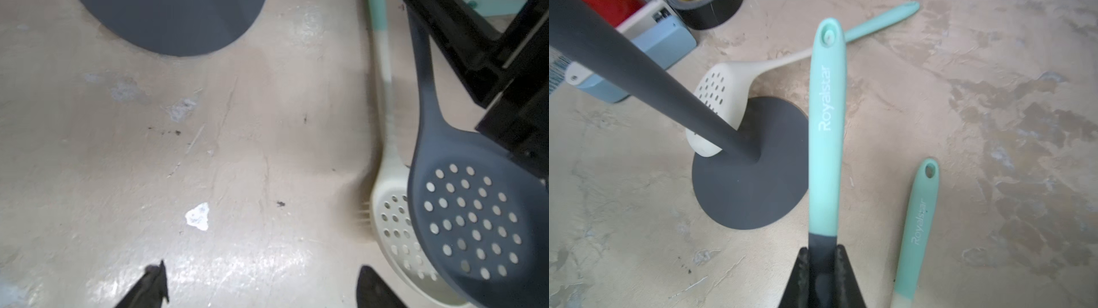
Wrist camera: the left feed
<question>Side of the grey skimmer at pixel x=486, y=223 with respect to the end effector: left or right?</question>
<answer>Right.</answer>
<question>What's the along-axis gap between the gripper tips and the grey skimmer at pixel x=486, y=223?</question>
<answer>60 mm.</answer>
